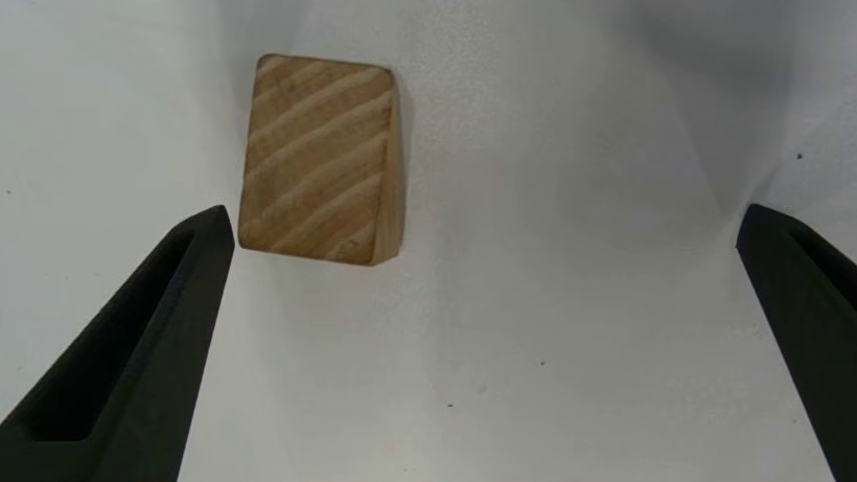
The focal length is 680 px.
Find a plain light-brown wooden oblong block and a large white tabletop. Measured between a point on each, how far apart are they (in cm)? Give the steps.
Plain light-brown wooden oblong block: at (319, 160), depth ≈ 11.9 cm
Large white tabletop: at (581, 394), depth ≈ 18.6 cm
Offset across the image ≈ 8.1 cm
Depth offset = 18.6 - 11.9 = 6.7 cm
Distance = √(offset across the image² + depth offset²) = √(8.1² + 6.7²) = 10.5 cm
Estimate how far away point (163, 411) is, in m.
0.09
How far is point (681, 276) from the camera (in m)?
0.14
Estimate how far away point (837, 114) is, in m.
0.11
